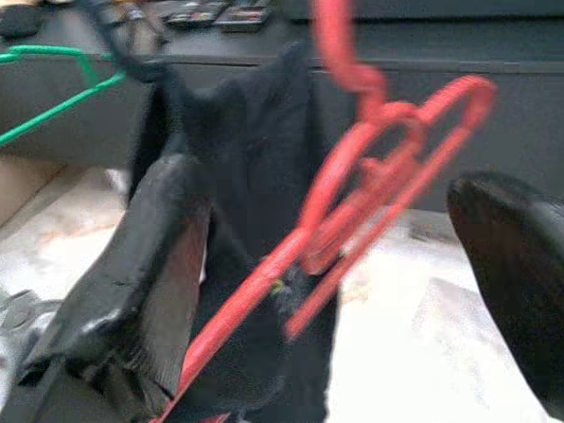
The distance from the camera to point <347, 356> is seventy-seven centimetres.
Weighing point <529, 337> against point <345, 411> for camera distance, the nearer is point <529, 337>.
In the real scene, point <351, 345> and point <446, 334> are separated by nineteen centimetres, point to point.
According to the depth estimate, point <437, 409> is sixty-nine centimetres from the camera.
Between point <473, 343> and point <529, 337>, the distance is eighty centimetres.
